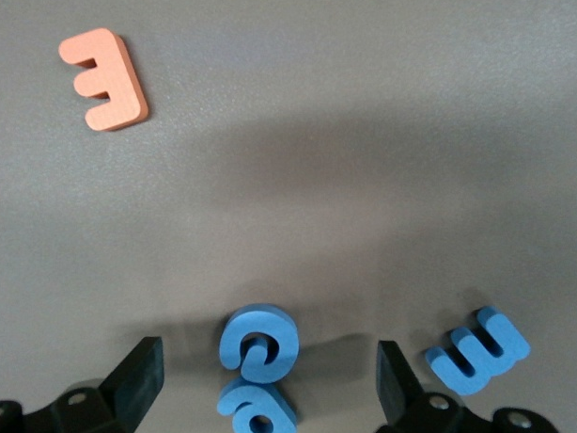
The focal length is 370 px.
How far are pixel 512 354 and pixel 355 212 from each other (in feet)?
0.286

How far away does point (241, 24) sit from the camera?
0.130m

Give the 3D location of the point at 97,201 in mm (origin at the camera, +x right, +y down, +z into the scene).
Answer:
(-75, -6, 143)

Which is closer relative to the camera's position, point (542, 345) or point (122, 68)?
point (122, 68)

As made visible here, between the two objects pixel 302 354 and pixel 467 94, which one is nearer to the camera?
pixel 467 94

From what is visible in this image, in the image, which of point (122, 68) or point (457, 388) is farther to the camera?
point (457, 388)

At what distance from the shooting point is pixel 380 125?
5.37 inches

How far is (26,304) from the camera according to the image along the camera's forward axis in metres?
0.151

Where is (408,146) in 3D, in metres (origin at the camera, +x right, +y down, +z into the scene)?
(0.046, -0.027, 0.138)

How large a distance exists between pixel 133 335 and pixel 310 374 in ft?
0.252

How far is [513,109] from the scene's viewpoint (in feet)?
0.443

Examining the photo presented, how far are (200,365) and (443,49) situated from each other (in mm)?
158

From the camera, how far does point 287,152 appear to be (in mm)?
139

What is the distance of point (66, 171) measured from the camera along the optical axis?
0.140 metres

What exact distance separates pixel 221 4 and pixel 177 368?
145mm

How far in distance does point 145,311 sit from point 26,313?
5.0 centimetres

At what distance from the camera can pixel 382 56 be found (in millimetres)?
132

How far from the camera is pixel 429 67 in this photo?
0.435 feet

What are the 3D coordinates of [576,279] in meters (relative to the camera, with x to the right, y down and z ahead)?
(0.119, 0.026, 0.147)

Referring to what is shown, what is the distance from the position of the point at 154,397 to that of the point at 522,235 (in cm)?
16.0

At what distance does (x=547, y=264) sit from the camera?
0.479ft
